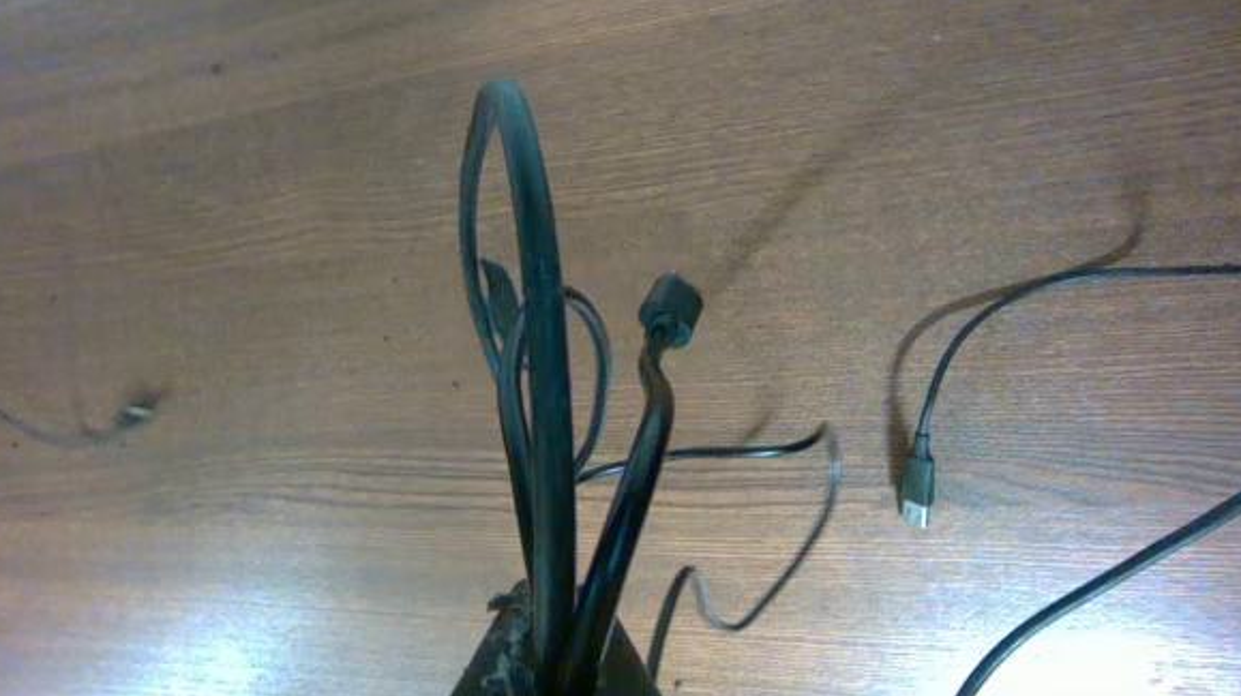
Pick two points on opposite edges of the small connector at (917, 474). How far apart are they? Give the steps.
Physical span ~ 4.5 cm
Edges: (917, 437), (917, 525)
Apparent span = 525 - 437 = 88 px
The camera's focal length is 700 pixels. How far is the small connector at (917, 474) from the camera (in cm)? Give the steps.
Distance from the camera = focal length * physical span / apparent span = 700 * 4.5 / 88 = 35.8 cm
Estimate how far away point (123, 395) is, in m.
0.505
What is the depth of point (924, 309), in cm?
35.3
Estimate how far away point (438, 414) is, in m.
0.432
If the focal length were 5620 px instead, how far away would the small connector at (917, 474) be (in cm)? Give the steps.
Distance from the camera = focal length * physical span / apparent span = 5620 * 4.5 / 88 = 287.4 cm
